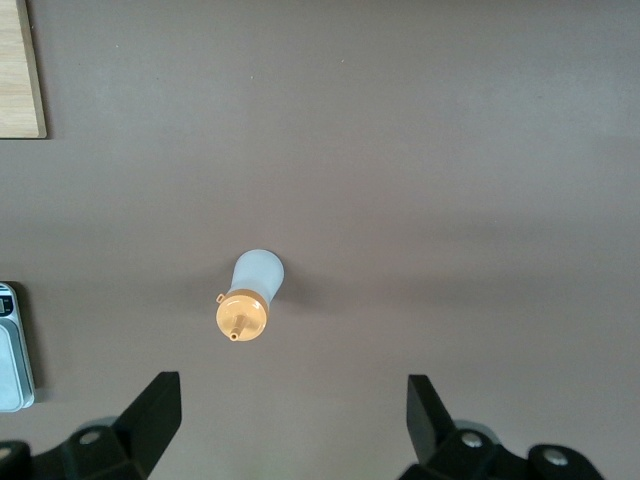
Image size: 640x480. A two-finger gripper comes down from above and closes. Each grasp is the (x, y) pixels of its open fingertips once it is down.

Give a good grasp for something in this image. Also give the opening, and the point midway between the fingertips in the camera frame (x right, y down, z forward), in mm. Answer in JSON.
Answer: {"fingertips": [[213, 297], [275, 326]], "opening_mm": 73, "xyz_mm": [-83, 75, 413]}

